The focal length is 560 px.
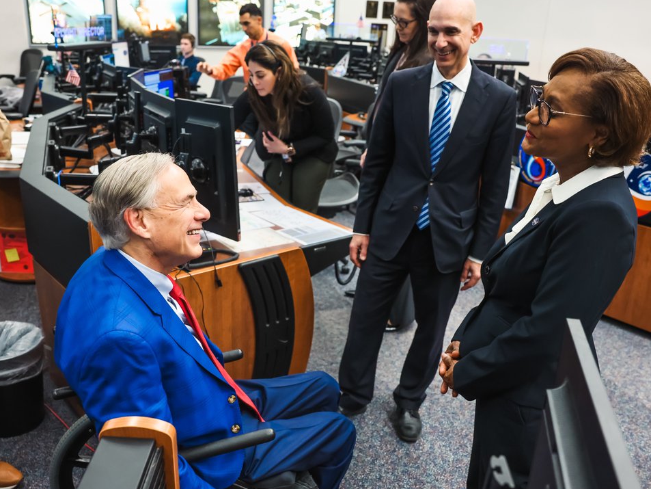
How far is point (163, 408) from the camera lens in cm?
117

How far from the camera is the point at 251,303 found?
2107 mm

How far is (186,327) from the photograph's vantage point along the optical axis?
1.36 metres

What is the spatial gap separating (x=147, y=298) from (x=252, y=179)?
6.47 ft

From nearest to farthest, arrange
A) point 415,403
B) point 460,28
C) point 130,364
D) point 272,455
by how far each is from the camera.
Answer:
1. point 130,364
2. point 272,455
3. point 460,28
4. point 415,403

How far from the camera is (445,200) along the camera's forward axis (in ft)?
6.39

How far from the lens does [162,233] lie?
132cm

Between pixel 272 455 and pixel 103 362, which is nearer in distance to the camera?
pixel 103 362

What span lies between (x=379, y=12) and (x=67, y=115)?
801cm

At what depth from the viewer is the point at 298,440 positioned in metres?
1.50

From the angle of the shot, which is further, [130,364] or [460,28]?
[460,28]

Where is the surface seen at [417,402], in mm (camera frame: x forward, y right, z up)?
(2307, 380, -653)

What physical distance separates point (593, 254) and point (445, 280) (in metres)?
1.03

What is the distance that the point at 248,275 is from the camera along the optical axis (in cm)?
205

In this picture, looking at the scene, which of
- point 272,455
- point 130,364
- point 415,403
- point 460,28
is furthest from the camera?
point 415,403

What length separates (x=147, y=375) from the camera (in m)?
1.15

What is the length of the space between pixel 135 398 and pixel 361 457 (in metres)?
1.28

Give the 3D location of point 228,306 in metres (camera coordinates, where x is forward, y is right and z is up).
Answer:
(2.04, -0.35, -0.22)

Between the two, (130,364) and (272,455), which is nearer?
(130,364)

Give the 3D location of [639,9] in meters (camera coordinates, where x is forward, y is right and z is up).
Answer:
(6.35, 3.63, 2.72)

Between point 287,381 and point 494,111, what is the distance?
1.13 metres

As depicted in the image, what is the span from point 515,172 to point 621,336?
1242 mm

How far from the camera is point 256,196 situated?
2861mm
